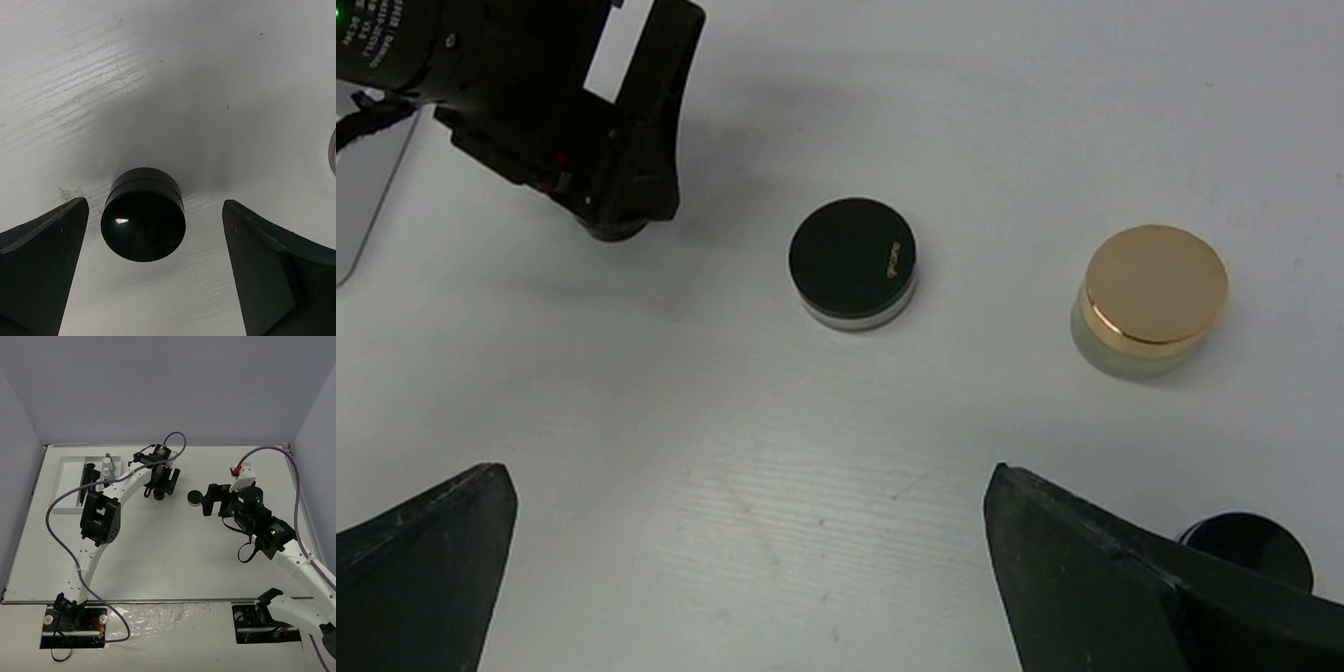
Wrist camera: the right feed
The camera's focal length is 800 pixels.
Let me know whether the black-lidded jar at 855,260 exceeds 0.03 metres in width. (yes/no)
yes
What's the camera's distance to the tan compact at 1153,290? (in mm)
324 millimetres
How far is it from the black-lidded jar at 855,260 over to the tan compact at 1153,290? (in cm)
12.9 centimetres
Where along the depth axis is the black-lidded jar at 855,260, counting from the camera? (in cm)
38.0 centimetres
